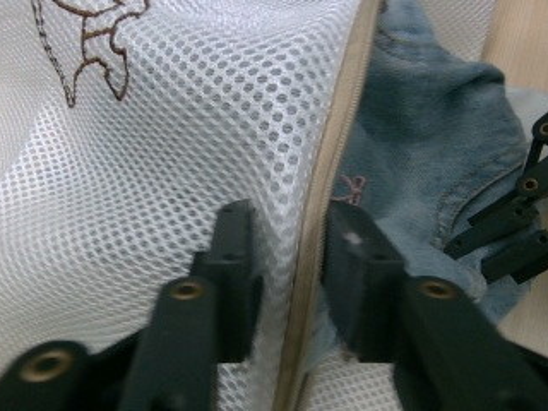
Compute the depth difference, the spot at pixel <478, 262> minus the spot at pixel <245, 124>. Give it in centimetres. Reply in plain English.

Relative to the camera, the spot at pixel <478, 262> is deeper than the spot at pixel <245, 124> by 8.1 centimeters.

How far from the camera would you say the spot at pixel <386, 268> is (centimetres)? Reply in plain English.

Relative to the camera, the spot at pixel <386, 268> sits at a depth of 6.9 centimeters.

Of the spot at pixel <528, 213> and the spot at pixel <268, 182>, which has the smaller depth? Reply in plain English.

When the spot at pixel <528, 213> and the spot at pixel <268, 182> are compared by distance to the camera, the closer is the spot at pixel <268, 182>.

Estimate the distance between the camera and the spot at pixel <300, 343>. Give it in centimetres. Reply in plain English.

Seen from the camera, the spot at pixel <300, 343> lies at a depth of 9.2 centimeters.

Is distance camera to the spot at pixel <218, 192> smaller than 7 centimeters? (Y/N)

N

